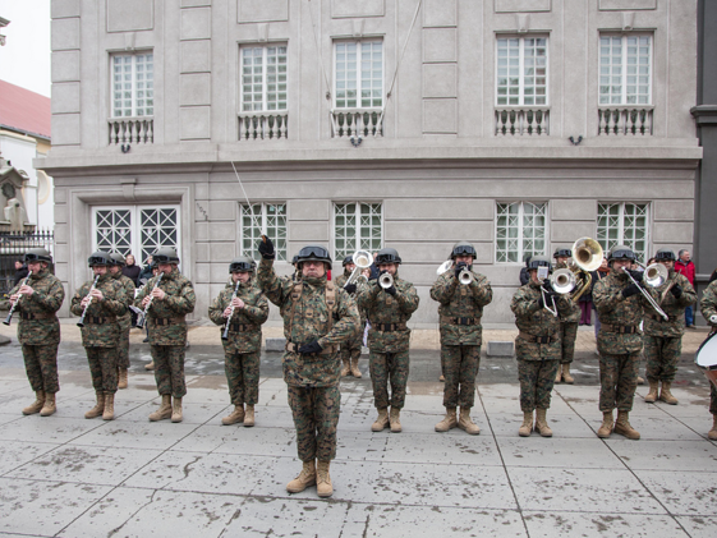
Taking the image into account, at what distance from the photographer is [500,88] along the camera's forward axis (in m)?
13.1

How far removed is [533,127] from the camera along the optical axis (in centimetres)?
1276

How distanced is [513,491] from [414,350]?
602cm

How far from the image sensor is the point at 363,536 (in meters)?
3.73

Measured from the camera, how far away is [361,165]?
13.2 m

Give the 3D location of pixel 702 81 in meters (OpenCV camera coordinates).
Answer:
(9.03, -4.94, 12.42)

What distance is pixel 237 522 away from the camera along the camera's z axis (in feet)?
13.0

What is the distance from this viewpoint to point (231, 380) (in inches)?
247

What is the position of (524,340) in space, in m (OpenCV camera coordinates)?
(1.99, 0.86, 5.75)

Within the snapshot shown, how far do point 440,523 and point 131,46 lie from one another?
1542 centimetres

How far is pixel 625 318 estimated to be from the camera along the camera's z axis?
5.67 metres

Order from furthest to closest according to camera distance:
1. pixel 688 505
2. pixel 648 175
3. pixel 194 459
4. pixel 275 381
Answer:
pixel 648 175 → pixel 275 381 → pixel 194 459 → pixel 688 505

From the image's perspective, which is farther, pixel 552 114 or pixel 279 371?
pixel 552 114

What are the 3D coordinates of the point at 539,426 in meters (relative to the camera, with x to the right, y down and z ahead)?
(2.17, 1.88, 5.72)

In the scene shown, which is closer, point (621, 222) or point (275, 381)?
point (275, 381)

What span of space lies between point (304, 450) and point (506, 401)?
3.67 meters

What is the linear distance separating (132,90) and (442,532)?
15.2 metres

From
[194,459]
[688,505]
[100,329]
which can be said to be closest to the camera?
[688,505]

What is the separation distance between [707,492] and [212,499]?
14.6ft

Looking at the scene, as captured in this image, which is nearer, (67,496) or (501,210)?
(67,496)

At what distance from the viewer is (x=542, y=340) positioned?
564 centimetres

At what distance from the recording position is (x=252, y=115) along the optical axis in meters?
13.9

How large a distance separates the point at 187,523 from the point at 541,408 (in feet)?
13.0
